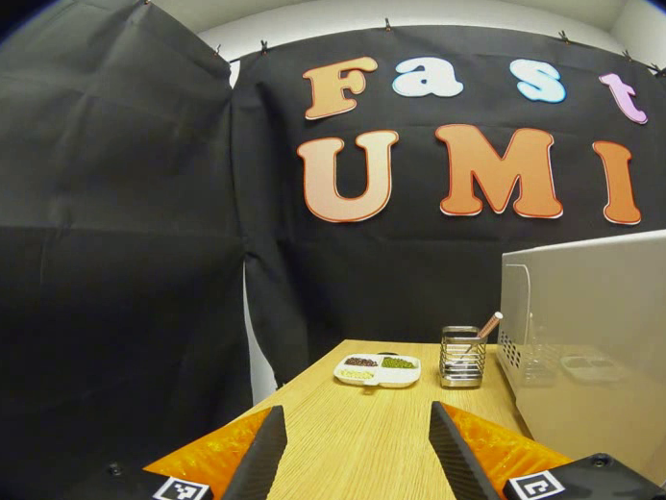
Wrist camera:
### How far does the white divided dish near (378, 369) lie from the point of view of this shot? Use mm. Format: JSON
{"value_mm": 548}

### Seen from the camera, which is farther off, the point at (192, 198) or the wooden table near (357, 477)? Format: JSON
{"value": "point at (192, 198)"}

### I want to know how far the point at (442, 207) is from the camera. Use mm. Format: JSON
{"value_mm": 839}

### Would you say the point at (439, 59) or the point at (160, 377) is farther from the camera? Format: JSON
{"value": "point at (439, 59)"}

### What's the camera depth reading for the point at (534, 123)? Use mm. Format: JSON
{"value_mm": 745}

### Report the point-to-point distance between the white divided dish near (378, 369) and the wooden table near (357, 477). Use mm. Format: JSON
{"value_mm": 331}

